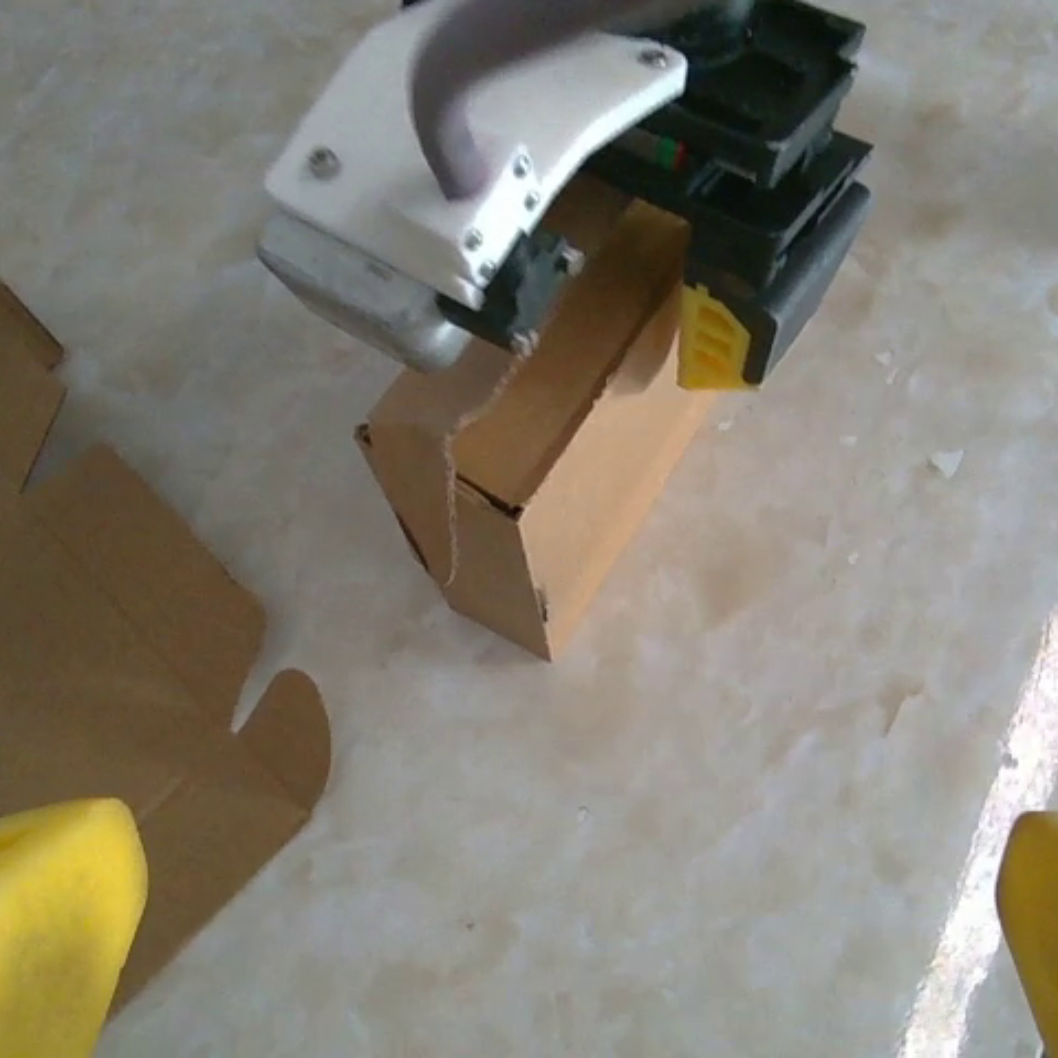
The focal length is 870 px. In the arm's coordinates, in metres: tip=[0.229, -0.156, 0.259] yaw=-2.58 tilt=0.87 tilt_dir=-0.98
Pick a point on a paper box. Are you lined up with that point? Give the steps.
Paper box: pixel (578, 474)
Going straight down, the gripper lands at: (594, 896)
Offset right in the image ≈ -0.002 m
Offset up in the image ≈ 0.109 m
Image right, in the arm's axes = (cos(yaw), sin(yaw)) = (cos(-2.58), sin(-2.58)) = (-0.846, -0.533)
Image up, in the arm's axes = (-sin(yaw), cos(yaw)) = (0.533, -0.846)
Move = offset right × image right + offset up × image up = -0.002 × (-0.846, -0.533) + 0.109 × (0.533, -0.846) = (0.060, -0.091) m
New position = tip + move = (0.229, -0.156) + (0.060, -0.091) = (0.289, -0.247) m
Distance to move = √(0.060² + (-0.091)²) = 0.109 m
Lined up (within 0.02 m)? 0.109 ≥ 0.02, so no
